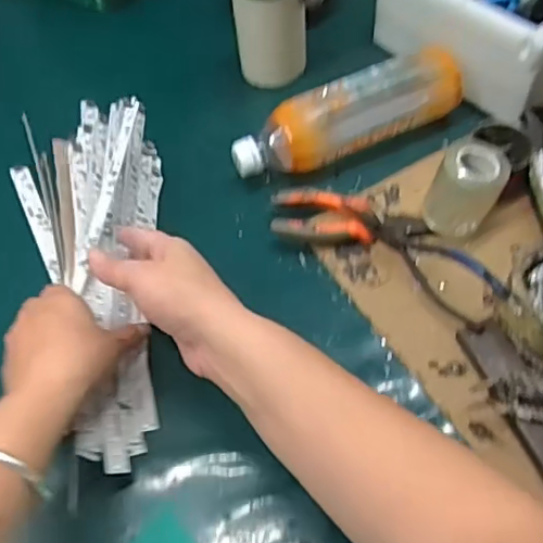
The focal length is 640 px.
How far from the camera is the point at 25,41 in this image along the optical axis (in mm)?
806

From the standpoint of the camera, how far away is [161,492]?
0.455 m

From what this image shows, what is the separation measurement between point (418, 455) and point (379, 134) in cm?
35.0

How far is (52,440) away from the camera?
37.3cm

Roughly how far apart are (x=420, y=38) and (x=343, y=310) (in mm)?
283

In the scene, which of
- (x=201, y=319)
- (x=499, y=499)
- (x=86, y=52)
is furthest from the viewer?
(x=86, y=52)

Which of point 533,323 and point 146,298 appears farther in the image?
point 533,323

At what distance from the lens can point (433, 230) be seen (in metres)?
0.557

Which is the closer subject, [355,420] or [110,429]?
[355,420]

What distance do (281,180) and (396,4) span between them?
0.209 meters

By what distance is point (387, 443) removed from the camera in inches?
13.52

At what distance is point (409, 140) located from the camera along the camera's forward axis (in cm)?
62.8

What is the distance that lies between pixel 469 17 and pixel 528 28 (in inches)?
2.19

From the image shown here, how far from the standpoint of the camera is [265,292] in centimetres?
54.9

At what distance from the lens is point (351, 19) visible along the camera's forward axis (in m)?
0.724

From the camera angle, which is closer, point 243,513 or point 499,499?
point 499,499

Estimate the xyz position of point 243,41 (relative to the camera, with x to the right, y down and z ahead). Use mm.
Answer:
(-28, -229, 643)

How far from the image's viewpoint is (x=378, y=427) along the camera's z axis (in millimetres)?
349

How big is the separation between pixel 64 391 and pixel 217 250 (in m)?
0.226

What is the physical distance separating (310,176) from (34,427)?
13.79 inches

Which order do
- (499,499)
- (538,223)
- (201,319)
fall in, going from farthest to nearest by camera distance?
(538,223), (201,319), (499,499)

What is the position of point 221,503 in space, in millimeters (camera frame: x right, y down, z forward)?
(-36, 164, 449)

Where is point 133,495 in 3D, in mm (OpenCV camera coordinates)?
(-100, 161, 455)
